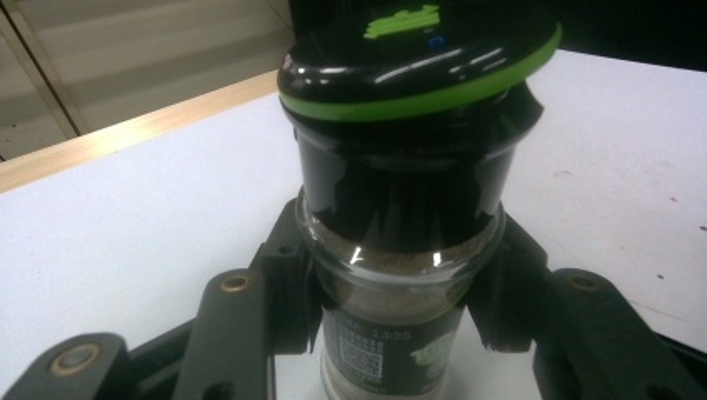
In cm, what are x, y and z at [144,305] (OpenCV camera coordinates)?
(-8.9, 4.5, 15.2)

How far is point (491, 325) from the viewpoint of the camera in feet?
0.241

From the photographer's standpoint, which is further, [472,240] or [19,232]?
[19,232]

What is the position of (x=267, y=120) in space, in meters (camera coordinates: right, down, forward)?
(-0.067, -0.062, 0.280)

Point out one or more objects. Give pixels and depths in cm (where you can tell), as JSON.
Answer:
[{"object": "spice jar", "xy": [401, 250], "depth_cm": 6.2}, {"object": "green ring", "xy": [417, 99]}]

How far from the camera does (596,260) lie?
6.29 inches

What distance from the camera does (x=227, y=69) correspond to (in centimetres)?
140.4

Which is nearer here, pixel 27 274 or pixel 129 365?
pixel 129 365

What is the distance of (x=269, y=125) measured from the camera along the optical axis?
273 millimetres

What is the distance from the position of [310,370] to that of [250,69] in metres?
1.515

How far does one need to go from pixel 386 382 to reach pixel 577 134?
0.235 meters

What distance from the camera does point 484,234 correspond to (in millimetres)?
66

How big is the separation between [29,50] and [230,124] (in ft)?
3.797

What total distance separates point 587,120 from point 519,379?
0.214m

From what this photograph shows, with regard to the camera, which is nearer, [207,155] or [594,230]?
[594,230]

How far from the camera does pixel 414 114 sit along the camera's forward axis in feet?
0.156

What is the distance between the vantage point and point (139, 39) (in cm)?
117.9

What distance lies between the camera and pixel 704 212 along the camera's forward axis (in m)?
0.181
